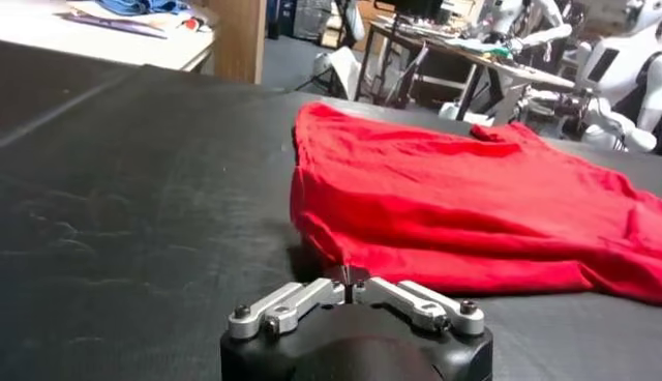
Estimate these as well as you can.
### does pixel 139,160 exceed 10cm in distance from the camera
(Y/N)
Y

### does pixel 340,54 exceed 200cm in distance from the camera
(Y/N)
Y

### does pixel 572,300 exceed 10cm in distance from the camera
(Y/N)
Y

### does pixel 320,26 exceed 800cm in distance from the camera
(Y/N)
N

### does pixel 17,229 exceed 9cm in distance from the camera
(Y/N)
Y

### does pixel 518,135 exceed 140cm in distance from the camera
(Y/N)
N

